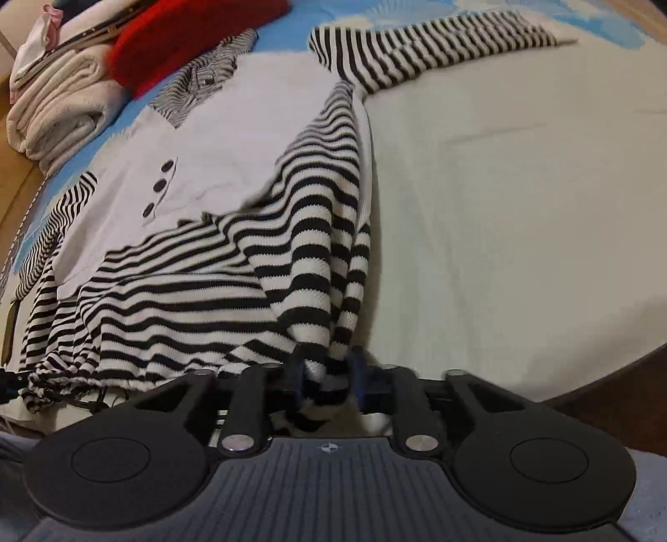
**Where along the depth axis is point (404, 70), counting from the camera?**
It's about 0.30 metres away.

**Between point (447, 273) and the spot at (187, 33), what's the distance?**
About 0.97 metres, straight-line.

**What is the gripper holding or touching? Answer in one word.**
Shirt

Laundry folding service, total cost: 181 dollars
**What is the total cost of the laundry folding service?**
181 dollars

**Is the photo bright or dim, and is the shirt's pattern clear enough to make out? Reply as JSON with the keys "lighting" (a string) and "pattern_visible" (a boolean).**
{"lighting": "dim", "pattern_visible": true}

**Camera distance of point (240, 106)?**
0.38 metres from the camera.

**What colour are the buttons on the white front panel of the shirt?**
Black or very dark

